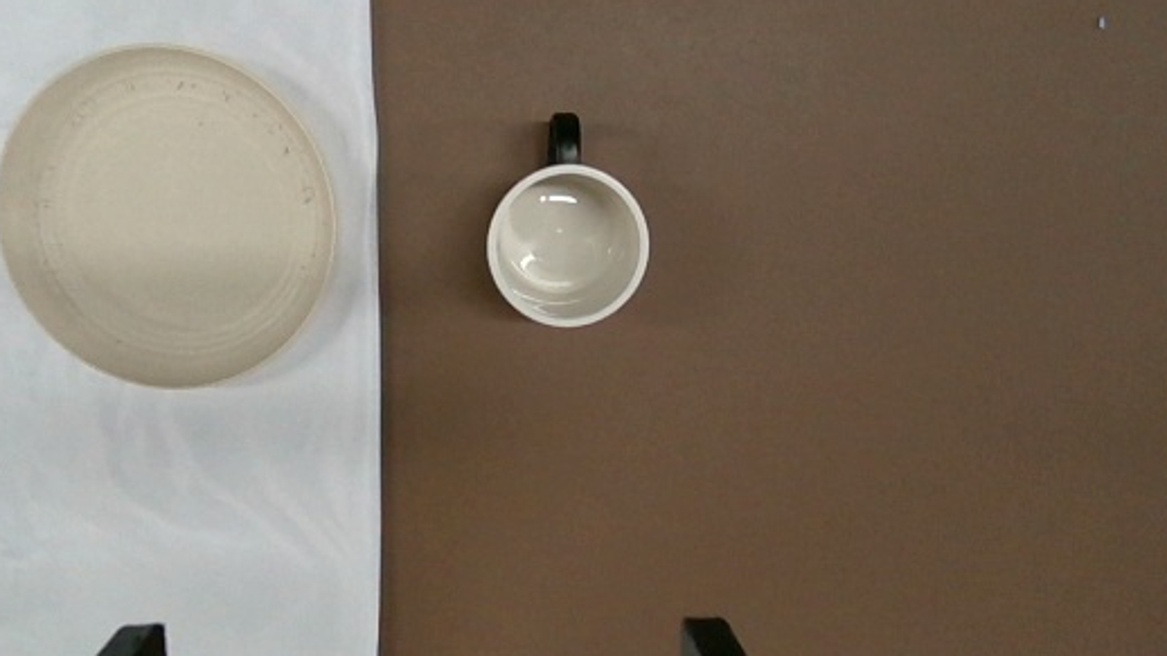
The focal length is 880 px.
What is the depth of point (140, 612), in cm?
65.0
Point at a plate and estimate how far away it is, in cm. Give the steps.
Location: (165, 192)
Edge pixels: (165, 46), (165, 386)
Size in the image = 386 − 46 = 340 px
True size ≈ 22.7 cm
Distance from the camera = focal length × true size / size in the image = 880 × 22.7 / 340 = 58.8 cm
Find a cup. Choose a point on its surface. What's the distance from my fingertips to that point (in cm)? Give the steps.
Where the fingertips would meet: pixel (425, 636), depth ≈ 16.4 cm
Cup: pixel (571, 231), depth ≈ 58.9 cm
Ahead = object depth − fingertip depth = 58.9 − 16.4 = 42.5 cm
Right of the fingertips ≈ 7.0 cm
Down from the fingertips ≈ -11.9 cm
Distance = √(ahead² + right² + down²) = √(42.5² + 7.0² + (-11.9)²) = 44.7 cm
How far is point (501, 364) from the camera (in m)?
0.614
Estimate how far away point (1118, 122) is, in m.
0.572
